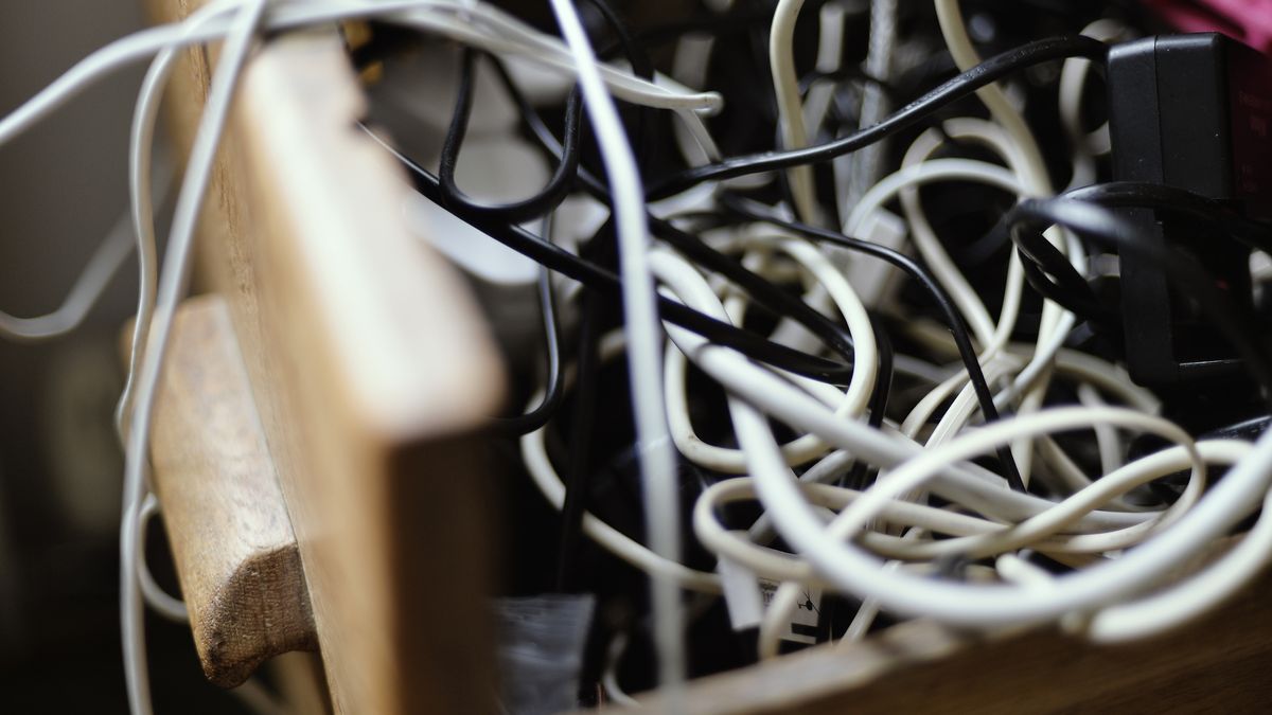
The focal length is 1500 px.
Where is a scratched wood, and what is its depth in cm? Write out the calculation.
Location: (225, 503)
Edges: (187, 304), (252, 671)
Span in pixels = sqrt((252 - 187)^2 + (671 - 304)^2) = 373 px
Physical span: about 9.0 cm
Distance = focal length * physical span / span in pixels = 1500 * 9.0 / 373 = 36.2 cm
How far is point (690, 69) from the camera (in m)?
0.471
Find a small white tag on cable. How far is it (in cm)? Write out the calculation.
Location: (759, 600)
Edges: (717, 570), (816, 627)
Span in pixels = sqrt((816 - 717)^2 + (627 - 570)^2) = 114 px
Physical span: about 2.5 cm
Distance = focal length * physical span / span in pixels = 1500 * 2.5 / 114 = 32.9 cm
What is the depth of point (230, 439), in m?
0.383
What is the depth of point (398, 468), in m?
0.222
